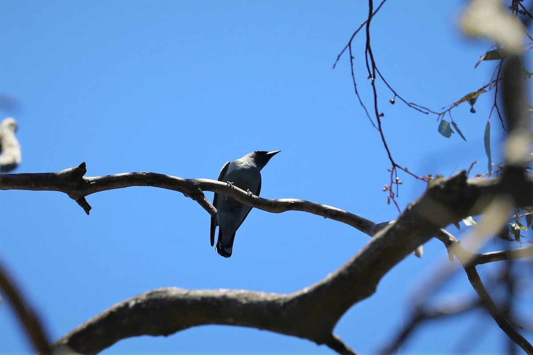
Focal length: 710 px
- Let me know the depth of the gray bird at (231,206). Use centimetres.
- 159.8 cm
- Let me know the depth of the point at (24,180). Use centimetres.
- 113.4 cm
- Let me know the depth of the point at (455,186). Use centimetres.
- 83.9 cm
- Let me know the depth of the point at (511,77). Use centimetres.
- 75.1 cm
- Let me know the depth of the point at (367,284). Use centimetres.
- 85.3 cm
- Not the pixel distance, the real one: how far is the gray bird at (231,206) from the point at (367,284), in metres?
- 0.774 m
